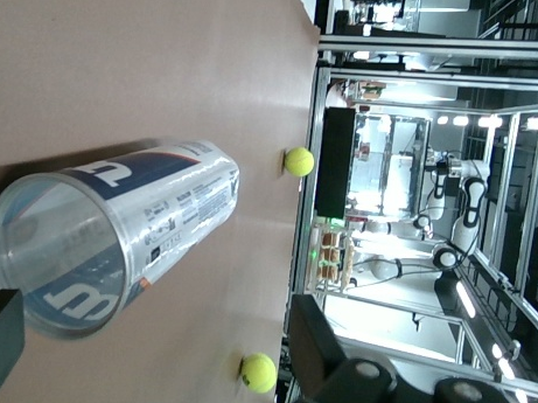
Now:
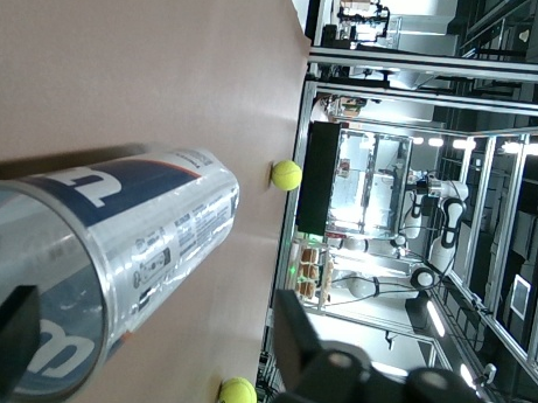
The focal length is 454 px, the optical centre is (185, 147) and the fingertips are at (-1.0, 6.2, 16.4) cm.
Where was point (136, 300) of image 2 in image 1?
[149, 254]
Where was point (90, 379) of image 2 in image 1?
[113, 318]
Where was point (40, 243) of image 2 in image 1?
[72, 225]
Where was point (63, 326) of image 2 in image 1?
[97, 287]
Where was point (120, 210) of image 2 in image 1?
[131, 189]
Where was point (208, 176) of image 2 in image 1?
[207, 162]
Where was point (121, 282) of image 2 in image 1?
[136, 241]
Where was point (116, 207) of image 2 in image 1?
[127, 186]
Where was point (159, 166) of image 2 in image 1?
[164, 156]
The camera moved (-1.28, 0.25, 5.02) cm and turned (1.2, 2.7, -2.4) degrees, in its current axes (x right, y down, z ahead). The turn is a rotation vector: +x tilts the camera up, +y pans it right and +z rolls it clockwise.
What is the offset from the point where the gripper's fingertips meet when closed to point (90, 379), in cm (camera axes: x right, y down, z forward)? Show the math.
In image 1: (113, 318)
Lens distortion: small
Without the rotation = (113, 318) rotated by (-1.2, -2.7, 2.4) degrees = (83, 327)
Shift in y = 327 - 379 = -52 px
Pixels from centre = 327 - 147 = 180 px
Depth = (focal length * move down - pixels from centre * move ahead) / shift = (454 * 0.25 - 180 * 5.02) / (-52) = (113.5 - 903.6) / (-52) = -790.1 / (-52) = 15.2 cm
Right of the camera = (x - centre x) * depth / focal length = (90 - 185) * 15.2 / 454 = -3.2 cm
Down from the camera = (y - centre y) * depth / focal length = (379 - 147) * 15.2 / 454 = 7.8 cm
Offset = (right, down, depth) - fingertips = (-3.2, 7.8, 15.2) - (-1.0, 6.2, 16.4) = (-2.2, 1.6, -1.2) cm
Between the fingers? maybe
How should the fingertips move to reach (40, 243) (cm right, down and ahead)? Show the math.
In image 1: (72, 225)
Lens distortion: small, but the shift is too small to rely on once the turn is undone
Depth by eye ~ 19.2 cm
Right of the camera = (x - centre x) * depth / focal length = (40 - 185) * 19.2 / 454 = -6.1 cm
Down from the camera = (y - centre y) * depth / focal length = (243 - 147) * 19.2 / 454 = 4.1 cm
Offset = (right, down, depth) - fingertips = (-6.1, 4.1, 19.2) - (-1.0, 6.2, 16.4) = (-5.1, -2.1, 2.8) cm
Between the fingers? no
